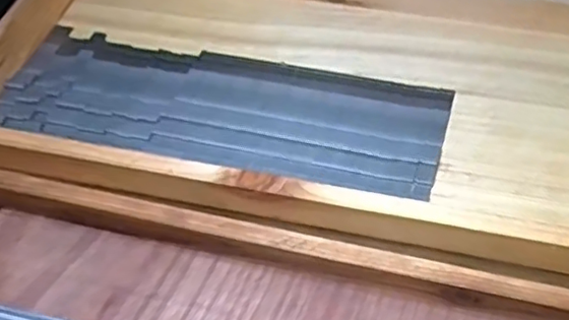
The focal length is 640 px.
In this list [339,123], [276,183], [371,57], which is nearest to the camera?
[276,183]

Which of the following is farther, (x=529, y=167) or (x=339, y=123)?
(x=339, y=123)

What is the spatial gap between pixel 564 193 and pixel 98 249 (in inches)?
11.53

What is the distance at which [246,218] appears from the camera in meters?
0.387

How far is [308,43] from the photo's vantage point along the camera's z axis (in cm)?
47.7

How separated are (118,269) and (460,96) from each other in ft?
0.801

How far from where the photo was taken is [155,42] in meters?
0.498

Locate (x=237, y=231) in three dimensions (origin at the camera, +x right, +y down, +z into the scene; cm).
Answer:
(-2.7, 4.2, 38.8)

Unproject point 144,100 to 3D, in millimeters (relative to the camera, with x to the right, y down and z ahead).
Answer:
(-90, -39, 464)

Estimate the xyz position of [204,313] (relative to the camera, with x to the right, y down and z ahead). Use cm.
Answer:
(-4.6, 9.2, 39.0)

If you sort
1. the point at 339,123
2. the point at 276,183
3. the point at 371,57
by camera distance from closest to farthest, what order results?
1. the point at 276,183
2. the point at 339,123
3. the point at 371,57

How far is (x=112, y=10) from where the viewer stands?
0.532 metres

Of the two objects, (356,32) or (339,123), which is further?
(356,32)

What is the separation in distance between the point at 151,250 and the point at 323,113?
0.458ft

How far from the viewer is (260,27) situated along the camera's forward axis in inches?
19.28

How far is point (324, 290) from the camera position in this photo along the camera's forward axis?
38.3 centimetres

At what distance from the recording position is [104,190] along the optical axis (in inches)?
16.30

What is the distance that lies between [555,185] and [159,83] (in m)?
0.271

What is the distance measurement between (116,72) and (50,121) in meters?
0.055

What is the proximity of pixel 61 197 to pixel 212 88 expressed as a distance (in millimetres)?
118

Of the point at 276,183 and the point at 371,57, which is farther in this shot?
the point at 371,57

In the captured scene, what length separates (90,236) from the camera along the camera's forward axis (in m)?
0.438

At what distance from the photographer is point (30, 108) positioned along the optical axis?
0.476 meters
